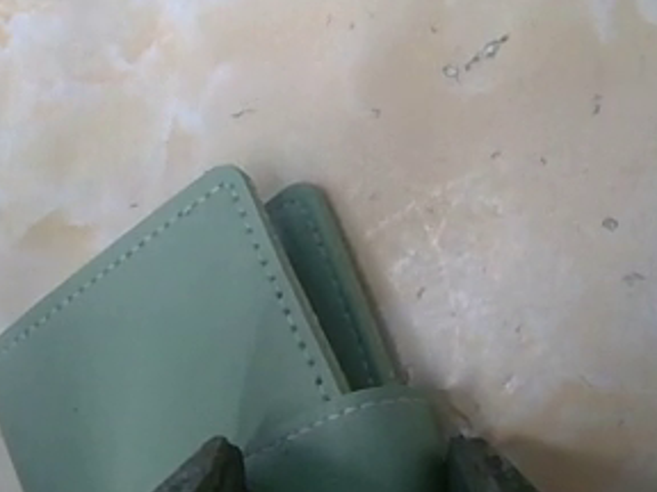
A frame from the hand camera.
the spot at 562,146 distance from viewpoint:
14.7 centimeters
the spot at 585,37 distance from viewpoint:
14.6 centimeters
depth to the spot at 553,306:
14.6 centimeters
the spot at 281,62 depth (from camera):
17.7 centimeters
camera-to-spot at 274,376 distance:
15.4 centimeters
estimated depth of the spot at 357,411:
14.3 centimeters
spatial distance the spot at 562,146 to the spot at 553,306:
2.4 centimeters
